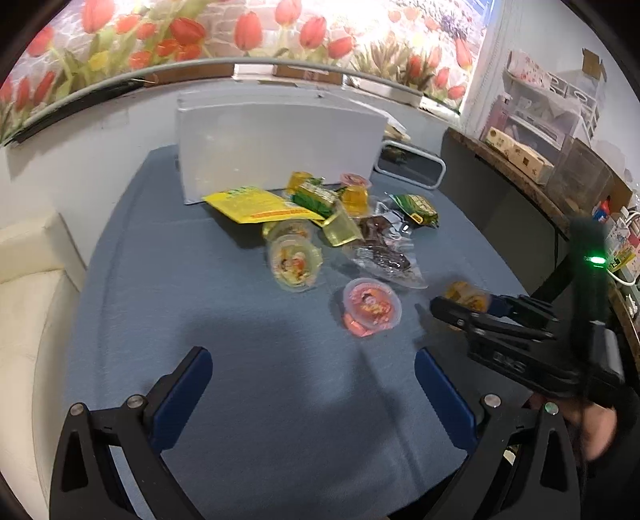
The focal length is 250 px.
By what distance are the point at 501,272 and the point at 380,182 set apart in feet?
0.83

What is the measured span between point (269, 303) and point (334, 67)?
585mm

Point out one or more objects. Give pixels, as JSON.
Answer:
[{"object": "cream sofa", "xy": [24, 280]}]

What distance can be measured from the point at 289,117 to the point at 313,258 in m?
0.18

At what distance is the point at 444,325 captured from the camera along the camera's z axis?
0.21 metres

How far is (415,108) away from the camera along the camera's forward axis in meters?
0.62

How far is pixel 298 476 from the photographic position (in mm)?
116

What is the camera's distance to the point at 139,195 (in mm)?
263

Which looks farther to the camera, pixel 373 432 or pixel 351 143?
pixel 351 143

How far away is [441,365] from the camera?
0.09 meters

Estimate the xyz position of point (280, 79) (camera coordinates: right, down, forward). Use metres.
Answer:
(-0.090, -0.500, 0.468)

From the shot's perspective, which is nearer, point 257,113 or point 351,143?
point 257,113

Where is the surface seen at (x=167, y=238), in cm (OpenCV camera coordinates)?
(-15.5, -4.0, 22.1)

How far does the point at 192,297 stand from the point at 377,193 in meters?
0.31

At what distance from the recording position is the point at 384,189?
38.0 cm

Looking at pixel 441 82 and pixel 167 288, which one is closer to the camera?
pixel 167 288

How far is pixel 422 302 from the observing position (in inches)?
9.02

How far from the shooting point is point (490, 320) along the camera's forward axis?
14.1cm
